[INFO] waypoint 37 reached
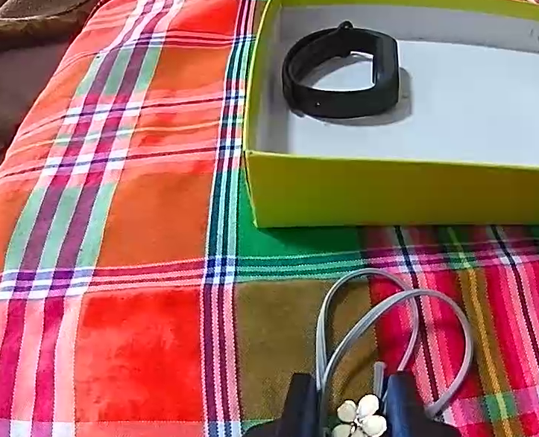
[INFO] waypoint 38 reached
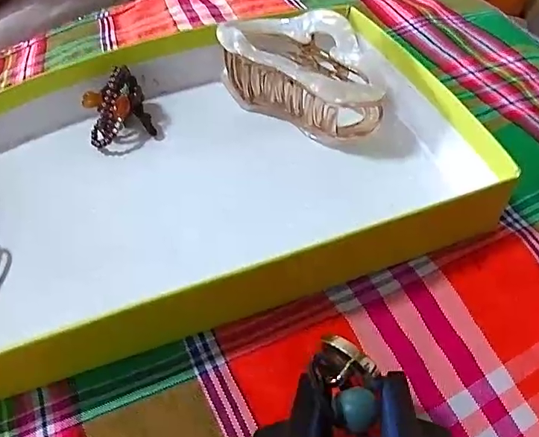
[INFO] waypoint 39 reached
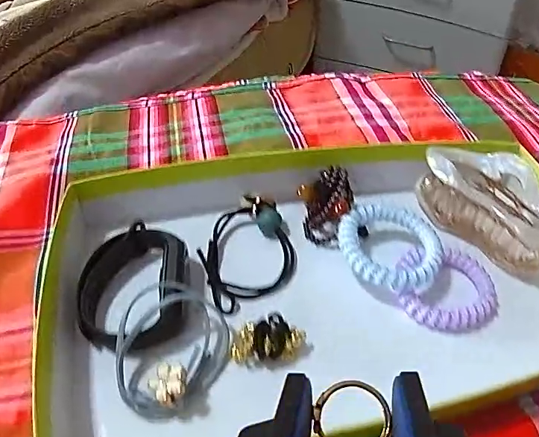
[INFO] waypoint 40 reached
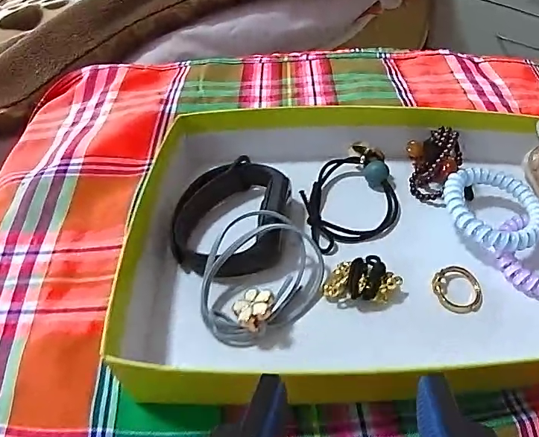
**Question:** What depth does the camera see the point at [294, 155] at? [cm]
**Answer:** 25.4 centimeters

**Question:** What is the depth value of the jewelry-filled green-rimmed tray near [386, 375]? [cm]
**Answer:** 13.2 centimeters

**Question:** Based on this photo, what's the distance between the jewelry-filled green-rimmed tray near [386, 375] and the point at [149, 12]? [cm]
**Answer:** 48.5 centimeters

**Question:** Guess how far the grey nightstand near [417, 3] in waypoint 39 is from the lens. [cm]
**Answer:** 78.5 centimeters

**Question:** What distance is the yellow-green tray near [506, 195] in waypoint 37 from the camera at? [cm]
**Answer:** 13.8 centimeters

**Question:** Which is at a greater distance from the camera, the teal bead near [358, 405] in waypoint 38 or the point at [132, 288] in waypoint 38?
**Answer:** the point at [132, 288] in waypoint 38

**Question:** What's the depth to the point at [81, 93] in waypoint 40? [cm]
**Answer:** 33.1 centimeters

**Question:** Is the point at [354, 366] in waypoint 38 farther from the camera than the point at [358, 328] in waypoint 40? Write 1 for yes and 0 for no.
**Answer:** 0

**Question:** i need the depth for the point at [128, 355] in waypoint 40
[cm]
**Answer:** 15.7 centimeters

